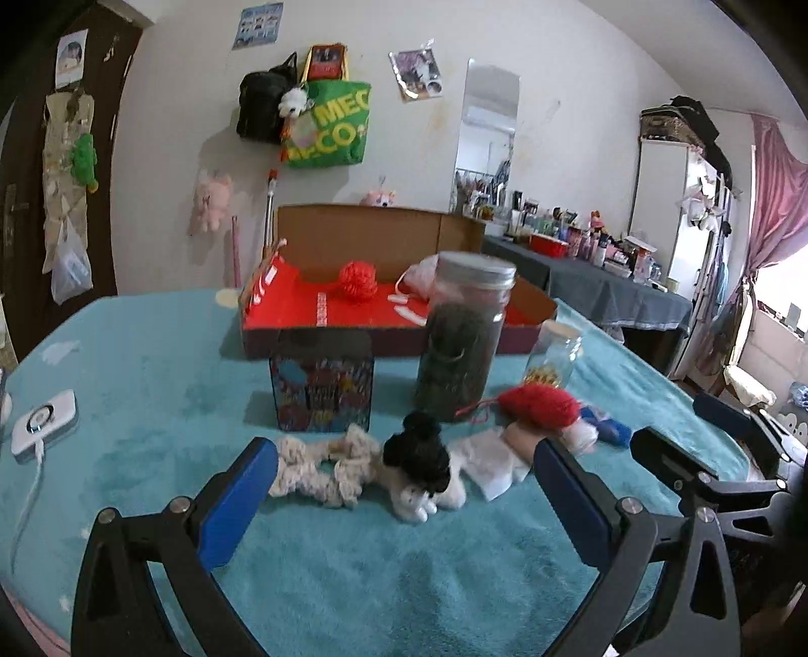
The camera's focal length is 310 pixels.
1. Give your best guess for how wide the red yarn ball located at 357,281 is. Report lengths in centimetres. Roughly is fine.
~6 cm
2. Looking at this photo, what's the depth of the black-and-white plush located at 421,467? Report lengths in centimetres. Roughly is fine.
~15 cm
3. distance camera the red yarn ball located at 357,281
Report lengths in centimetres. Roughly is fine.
~43 cm
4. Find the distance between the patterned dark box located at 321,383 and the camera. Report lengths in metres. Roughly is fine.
~0.19 m
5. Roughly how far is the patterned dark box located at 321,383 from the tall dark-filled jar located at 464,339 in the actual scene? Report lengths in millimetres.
~100 mm
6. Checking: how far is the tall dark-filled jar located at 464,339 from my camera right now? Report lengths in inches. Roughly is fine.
~8 in
